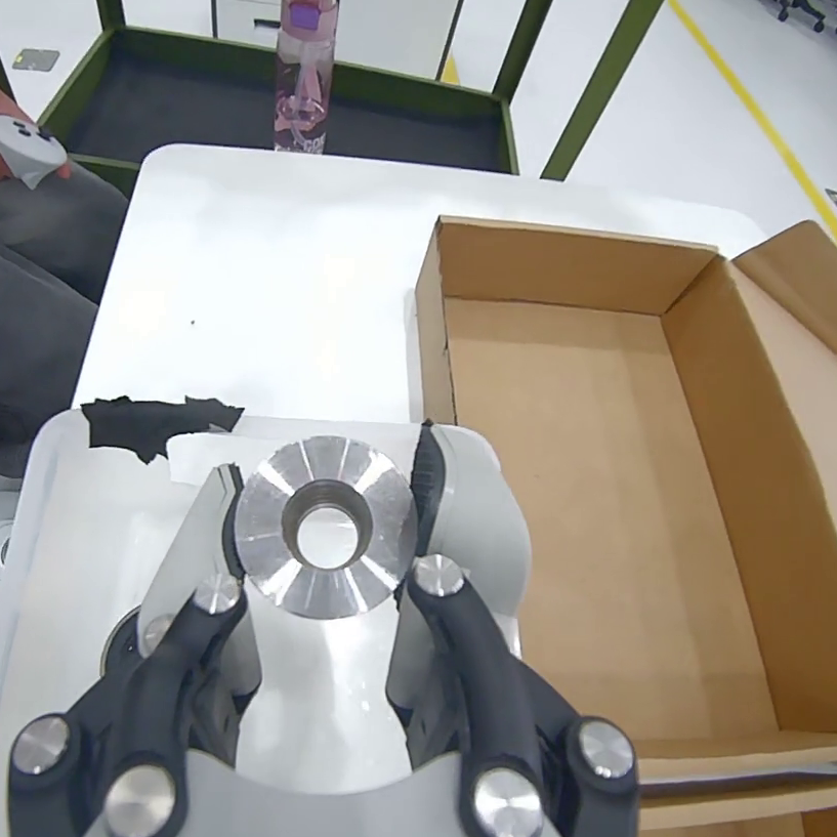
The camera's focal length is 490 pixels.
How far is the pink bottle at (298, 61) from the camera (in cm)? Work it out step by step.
Real size ≈ 7.2 cm
Opposite edges: (277, 60), (333, 64)
Apparent size = √((333 − 277)² + (64 − 60)²) = 56 px
Distance from the camera = focal length × real size / apparent size = 490 × 7.2 / 56 = 63.0 cm
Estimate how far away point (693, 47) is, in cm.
204.6
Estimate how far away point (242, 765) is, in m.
0.24
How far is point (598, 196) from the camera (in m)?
0.44
